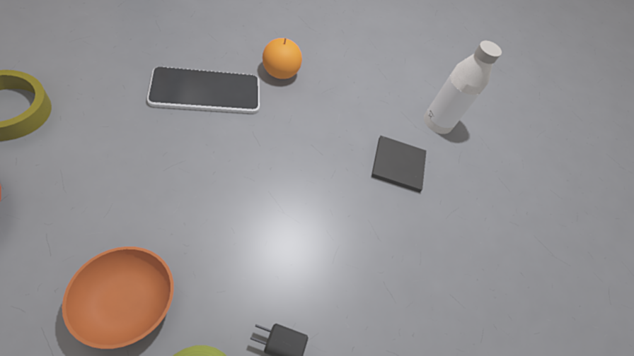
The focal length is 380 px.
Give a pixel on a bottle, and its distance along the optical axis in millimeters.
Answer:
[462, 88], 524 millimeters

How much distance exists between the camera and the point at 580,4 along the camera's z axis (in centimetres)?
94.3

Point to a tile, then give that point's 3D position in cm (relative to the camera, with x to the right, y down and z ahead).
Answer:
(399,164), at (11.8, -2.0, 53.9)

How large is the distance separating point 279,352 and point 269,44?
16.39 inches

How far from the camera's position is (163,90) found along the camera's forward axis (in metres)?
0.525

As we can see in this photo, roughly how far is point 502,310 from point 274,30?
21.72 inches

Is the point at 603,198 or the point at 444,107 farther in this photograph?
the point at 603,198

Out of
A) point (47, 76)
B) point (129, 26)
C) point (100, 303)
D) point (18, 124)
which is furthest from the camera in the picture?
point (129, 26)

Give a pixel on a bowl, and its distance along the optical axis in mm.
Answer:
[117,297], 379 mm

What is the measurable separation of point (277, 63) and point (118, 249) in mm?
328

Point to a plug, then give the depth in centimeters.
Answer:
[283,341], 36.8 centimeters

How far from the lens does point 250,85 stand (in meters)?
0.563

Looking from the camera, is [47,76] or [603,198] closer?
[47,76]

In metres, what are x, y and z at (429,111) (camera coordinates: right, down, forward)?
(0.177, -0.105, 0.592)

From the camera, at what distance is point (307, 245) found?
454 millimetres

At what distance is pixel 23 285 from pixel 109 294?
81 mm

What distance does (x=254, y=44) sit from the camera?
0.625 metres

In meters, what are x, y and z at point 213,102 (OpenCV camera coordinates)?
(-0.146, -0.107, 0.532)

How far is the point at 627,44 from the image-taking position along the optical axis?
881 mm

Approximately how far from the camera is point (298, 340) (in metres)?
0.371

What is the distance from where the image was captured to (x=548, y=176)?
0.598 m
